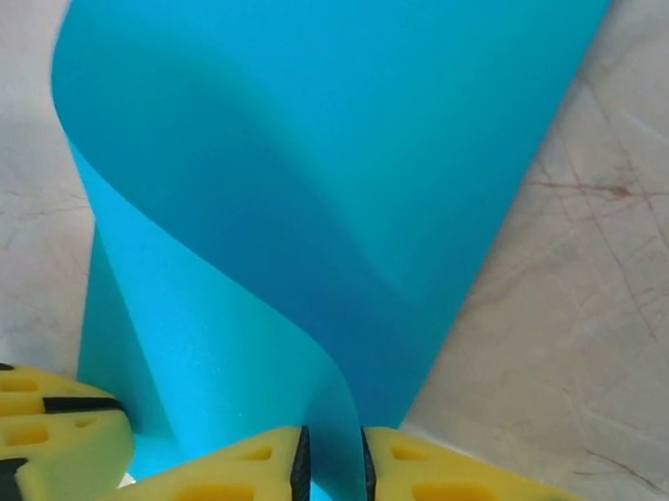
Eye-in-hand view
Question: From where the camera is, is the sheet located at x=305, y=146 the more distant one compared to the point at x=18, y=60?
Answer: No.

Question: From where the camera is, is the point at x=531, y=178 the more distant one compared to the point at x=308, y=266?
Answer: No.

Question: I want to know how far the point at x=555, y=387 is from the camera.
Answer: 3.4 in.

